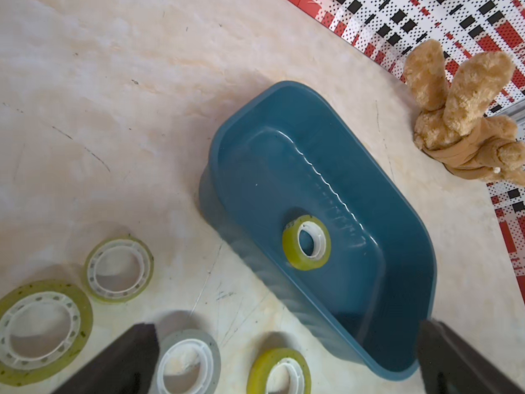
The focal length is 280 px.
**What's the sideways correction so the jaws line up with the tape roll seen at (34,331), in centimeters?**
Left by 14.4 centimeters

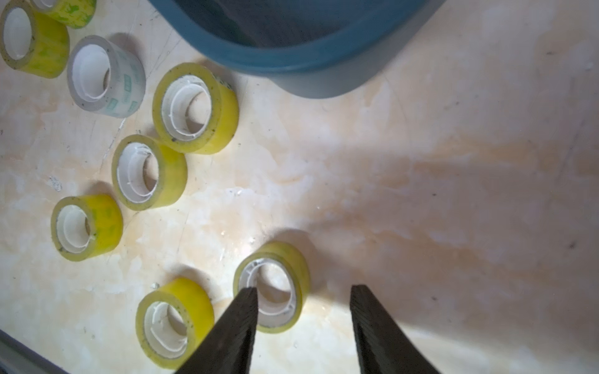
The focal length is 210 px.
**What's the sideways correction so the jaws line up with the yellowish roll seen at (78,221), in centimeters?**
Left by 17.5 centimeters

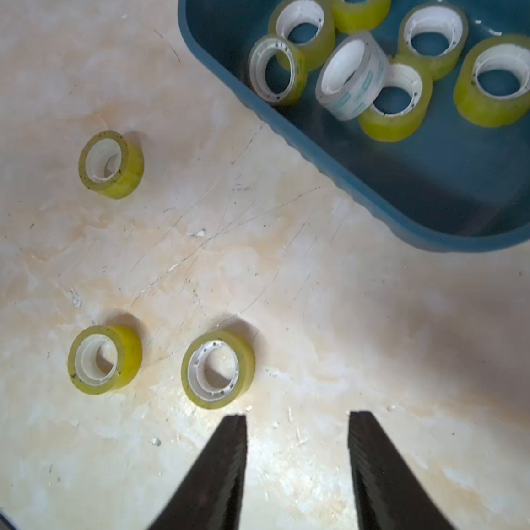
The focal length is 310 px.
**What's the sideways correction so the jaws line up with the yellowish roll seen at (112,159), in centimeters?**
Left by 15.9 centimeters

